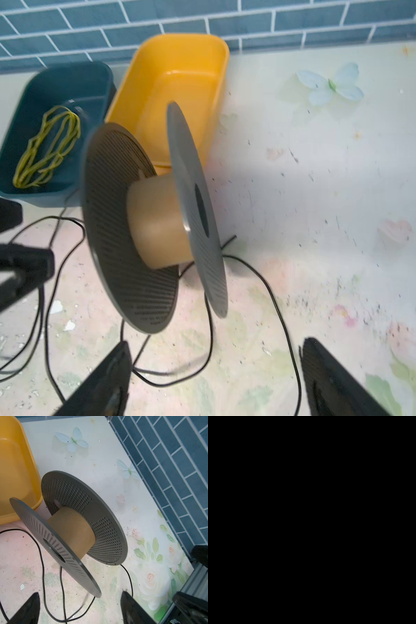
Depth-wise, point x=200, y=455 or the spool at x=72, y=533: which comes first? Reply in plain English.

In the comparison between point x=200, y=455 and the spool at x=72, y=533, the closer to the camera is the spool at x=72, y=533.

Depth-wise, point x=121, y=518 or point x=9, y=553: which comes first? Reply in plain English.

In the comparison between point x=121, y=518 and point x=9, y=553, the closer to the camera is point x=9, y=553.

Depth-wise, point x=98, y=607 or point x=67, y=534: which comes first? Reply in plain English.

In the comparison between point x=98, y=607 and point x=67, y=534, the closer to the camera is point x=67, y=534.

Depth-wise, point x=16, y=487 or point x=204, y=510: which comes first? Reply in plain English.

In the comparison between point x=16, y=487 and point x=204, y=510, the closer to the camera is point x=16, y=487.

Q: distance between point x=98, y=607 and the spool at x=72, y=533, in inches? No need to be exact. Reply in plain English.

The Euclidean distance from point x=98, y=607 to the spool at x=72, y=533 measures 9 inches.

